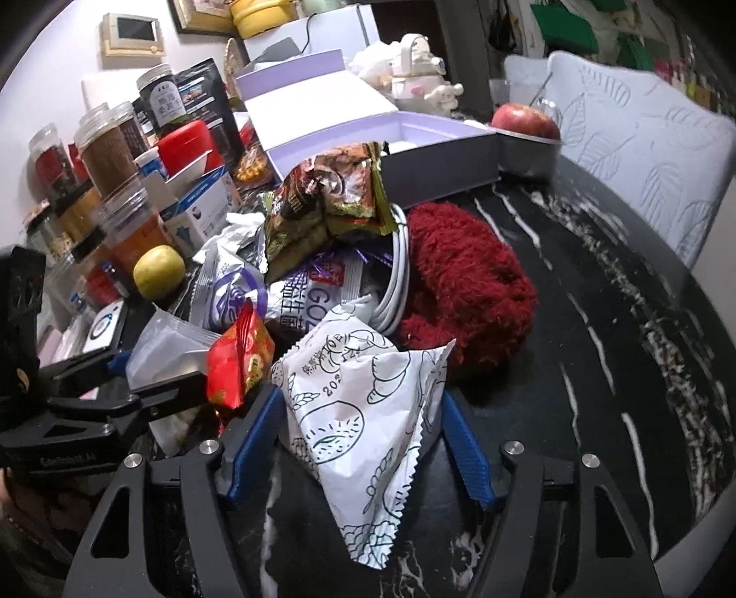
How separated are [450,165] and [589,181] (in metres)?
0.21

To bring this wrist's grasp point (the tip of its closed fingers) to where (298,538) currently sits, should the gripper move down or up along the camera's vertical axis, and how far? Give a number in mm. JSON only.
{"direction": "down", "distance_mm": 64}

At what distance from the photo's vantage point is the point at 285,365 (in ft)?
0.36

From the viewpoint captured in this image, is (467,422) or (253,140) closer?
(467,422)

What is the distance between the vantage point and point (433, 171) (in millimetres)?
232

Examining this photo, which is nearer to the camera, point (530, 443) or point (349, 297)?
point (530, 443)

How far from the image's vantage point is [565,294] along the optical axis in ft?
0.49

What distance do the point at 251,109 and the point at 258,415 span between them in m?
0.54

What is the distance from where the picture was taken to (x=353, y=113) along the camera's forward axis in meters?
0.36

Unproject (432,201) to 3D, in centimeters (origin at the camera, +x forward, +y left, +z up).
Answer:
(25.2, -6.7, 10.9)

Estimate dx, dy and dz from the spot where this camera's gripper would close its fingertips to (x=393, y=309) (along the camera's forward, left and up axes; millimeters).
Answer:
(4, -14, 38)

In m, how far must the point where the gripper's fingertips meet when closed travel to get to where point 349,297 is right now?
0.05

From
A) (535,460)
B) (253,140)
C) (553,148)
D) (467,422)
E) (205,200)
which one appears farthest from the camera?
(253,140)

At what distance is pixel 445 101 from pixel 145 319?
512 millimetres

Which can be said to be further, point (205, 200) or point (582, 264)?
point (205, 200)

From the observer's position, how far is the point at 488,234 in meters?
0.12

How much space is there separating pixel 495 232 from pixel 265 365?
0.19 meters

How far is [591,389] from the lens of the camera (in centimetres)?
10.7

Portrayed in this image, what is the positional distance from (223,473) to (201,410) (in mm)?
104

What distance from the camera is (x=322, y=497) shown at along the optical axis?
0.11 metres

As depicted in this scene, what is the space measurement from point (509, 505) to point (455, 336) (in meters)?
0.07

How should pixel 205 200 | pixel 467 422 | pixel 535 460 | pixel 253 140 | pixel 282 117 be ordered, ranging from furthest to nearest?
pixel 253 140
pixel 282 117
pixel 205 200
pixel 467 422
pixel 535 460

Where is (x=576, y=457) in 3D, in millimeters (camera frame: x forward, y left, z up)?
(89, -97, -65)

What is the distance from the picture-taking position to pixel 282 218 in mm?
137

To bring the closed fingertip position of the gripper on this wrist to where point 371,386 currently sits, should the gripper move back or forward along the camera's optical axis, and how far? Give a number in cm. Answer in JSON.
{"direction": "back", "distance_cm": 3.8}

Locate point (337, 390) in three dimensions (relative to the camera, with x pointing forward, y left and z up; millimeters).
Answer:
(93, 8, -26)

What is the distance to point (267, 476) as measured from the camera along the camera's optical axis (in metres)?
0.12
